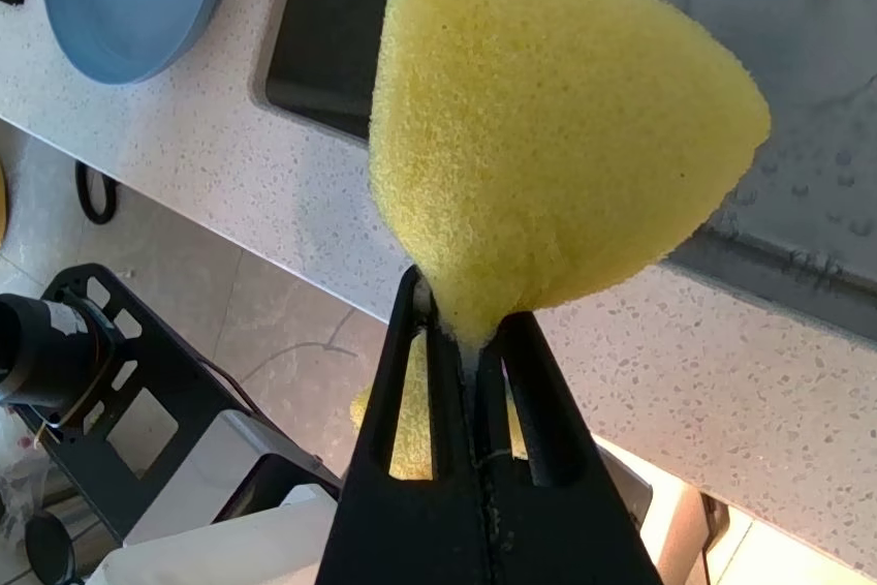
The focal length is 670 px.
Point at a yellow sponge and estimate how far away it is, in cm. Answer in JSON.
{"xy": [568, 129], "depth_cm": 8.9}
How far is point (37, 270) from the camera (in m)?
2.128
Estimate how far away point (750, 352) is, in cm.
32.4
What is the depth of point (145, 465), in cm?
56.2
